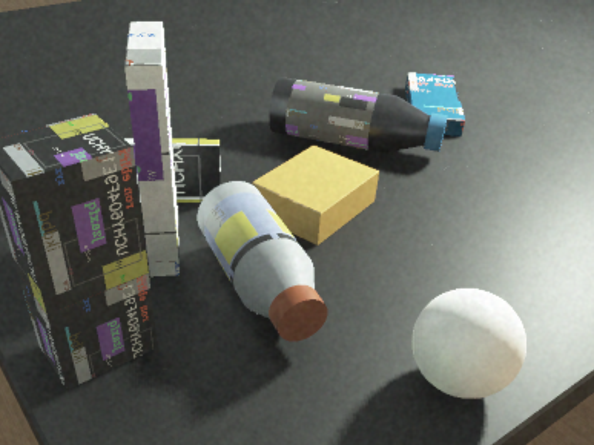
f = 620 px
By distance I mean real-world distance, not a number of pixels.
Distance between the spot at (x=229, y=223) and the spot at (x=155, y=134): 7.0 centimetres
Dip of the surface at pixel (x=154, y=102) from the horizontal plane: 90°
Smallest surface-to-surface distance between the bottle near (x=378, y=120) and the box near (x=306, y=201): 4.3 centimetres
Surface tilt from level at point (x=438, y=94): 0°
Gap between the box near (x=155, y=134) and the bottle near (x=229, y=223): 1.4 centimetres
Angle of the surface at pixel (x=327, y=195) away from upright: 89°
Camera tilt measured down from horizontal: 34°
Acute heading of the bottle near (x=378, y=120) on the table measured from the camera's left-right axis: 17°
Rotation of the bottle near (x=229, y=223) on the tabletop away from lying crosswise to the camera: 65°
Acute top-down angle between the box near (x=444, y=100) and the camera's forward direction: 3°
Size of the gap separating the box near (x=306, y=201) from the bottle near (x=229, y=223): 1.3 centimetres
